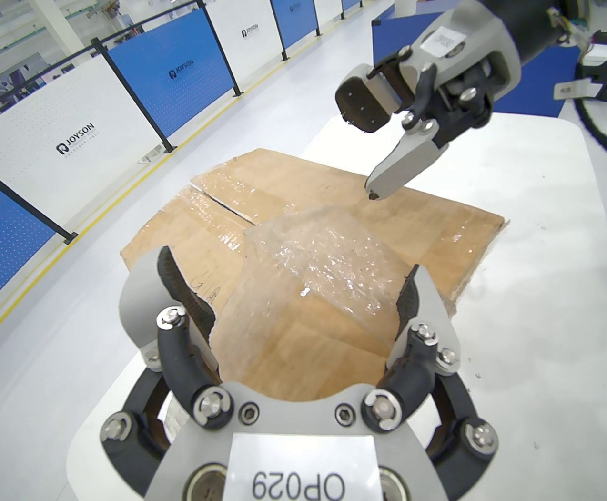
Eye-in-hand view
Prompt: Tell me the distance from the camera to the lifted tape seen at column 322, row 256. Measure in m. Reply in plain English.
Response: Close to 0.18 m.

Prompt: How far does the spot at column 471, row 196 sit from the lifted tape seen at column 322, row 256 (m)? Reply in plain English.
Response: approx 0.37 m

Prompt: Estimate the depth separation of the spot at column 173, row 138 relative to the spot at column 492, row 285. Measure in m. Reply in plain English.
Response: Around 2.36 m, I think.

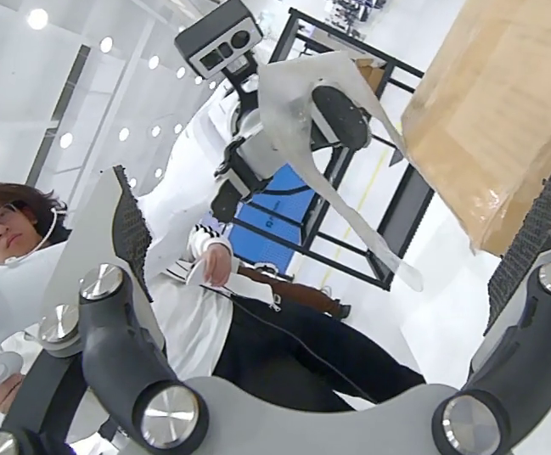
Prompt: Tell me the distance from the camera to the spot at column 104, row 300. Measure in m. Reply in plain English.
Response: Close to 0.09 m.

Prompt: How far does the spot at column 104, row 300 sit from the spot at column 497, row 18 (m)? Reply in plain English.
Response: approx 0.26 m

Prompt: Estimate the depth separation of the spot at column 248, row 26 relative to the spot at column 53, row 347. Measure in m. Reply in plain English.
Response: Around 0.22 m, I think.

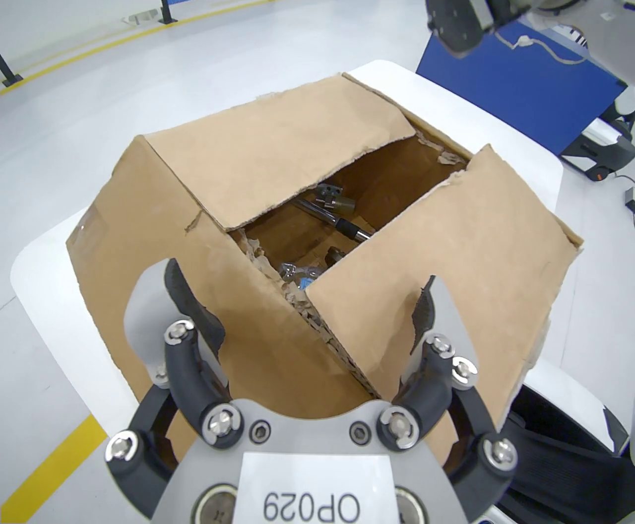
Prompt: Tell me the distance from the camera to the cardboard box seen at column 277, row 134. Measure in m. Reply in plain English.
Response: Close to 0.20 m.

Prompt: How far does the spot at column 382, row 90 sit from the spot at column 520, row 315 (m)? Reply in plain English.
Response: approx 0.66 m

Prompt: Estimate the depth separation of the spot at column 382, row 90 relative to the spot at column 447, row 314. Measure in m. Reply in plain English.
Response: Around 0.49 m, I think.

